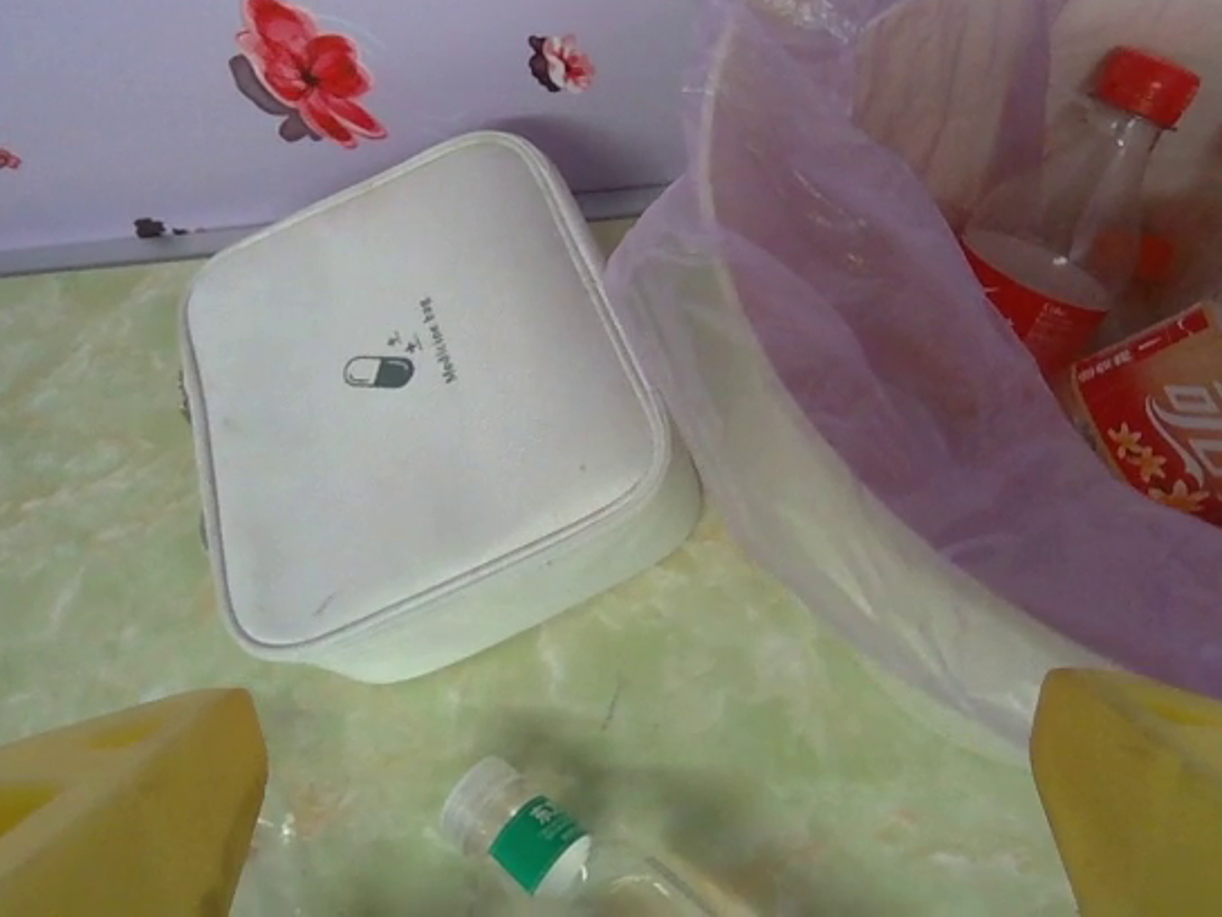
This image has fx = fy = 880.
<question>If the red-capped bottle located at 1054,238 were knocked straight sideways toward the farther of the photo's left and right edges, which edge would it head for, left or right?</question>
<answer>Left.</answer>
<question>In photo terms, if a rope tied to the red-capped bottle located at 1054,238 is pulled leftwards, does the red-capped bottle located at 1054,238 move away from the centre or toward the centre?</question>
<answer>Toward the centre.</answer>
